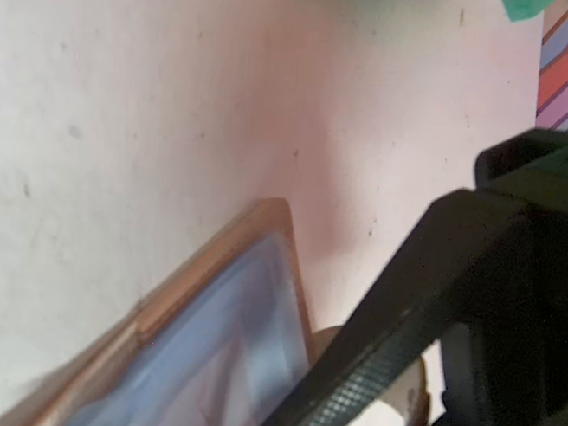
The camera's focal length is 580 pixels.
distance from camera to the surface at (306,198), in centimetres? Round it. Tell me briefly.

Measured from the camera, the surface at (306,198) is 16 cm away.

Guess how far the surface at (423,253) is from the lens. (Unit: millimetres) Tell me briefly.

Measured from the camera, the surface at (423,253) is 132 mm away.

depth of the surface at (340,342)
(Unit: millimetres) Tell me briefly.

In camera coordinates, the surface at (340,342) has a depth of 123 mm.

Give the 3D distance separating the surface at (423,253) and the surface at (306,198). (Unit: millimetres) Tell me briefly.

distance from the surface at (423,253) to the surface at (306,198) is roughly 36 mm

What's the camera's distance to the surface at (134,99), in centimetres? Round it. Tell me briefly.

From the lens, the surface at (134,99) is about 9 cm away.

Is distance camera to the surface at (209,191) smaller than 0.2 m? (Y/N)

Y

